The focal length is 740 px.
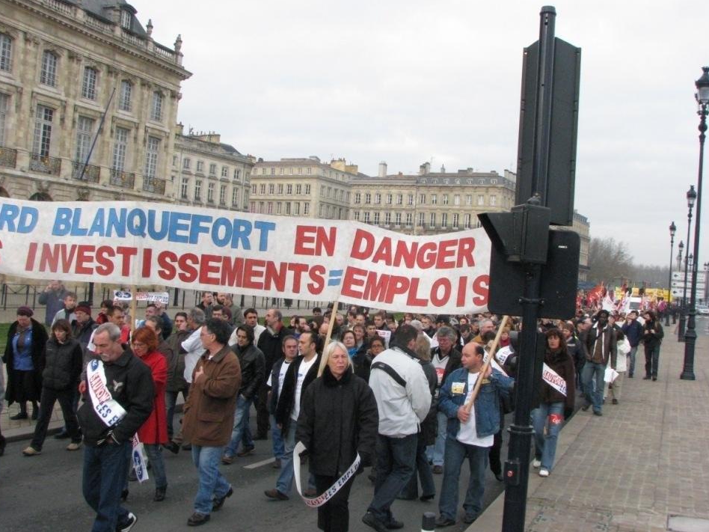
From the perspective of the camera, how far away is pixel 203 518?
21.5 ft

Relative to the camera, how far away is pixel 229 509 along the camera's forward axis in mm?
7061

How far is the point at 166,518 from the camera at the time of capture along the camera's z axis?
6685 mm

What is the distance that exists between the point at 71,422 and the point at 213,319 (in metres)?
3.64

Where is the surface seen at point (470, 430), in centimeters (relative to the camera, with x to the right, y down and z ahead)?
(108, 152, 683)

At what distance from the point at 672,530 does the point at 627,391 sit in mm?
11020

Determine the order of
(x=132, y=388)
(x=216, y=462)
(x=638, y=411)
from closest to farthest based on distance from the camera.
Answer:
(x=132, y=388), (x=216, y=462), (x=638, y=411)

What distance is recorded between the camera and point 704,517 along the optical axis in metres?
7.19

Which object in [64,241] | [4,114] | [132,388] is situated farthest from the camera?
[4,114]

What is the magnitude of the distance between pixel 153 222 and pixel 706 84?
16889 mm

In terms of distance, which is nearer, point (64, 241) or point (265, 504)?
point (265, 504)

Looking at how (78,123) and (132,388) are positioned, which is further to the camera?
(78,123)

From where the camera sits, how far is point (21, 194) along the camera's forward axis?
39965 millimetres

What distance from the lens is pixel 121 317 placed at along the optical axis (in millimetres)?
10436

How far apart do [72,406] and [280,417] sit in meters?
3.25

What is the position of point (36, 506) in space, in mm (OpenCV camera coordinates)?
(-2926, 2209, 6842)

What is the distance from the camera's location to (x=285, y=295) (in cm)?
857

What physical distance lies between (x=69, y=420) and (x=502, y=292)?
6.55 meters

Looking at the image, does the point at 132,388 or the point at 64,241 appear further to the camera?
the point at 64,241

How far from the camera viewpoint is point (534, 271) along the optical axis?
4653 millimetres

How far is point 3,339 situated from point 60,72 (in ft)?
89.9

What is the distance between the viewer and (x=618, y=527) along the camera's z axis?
22.1ft

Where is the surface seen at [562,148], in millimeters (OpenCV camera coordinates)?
(1371, -772, 4873)
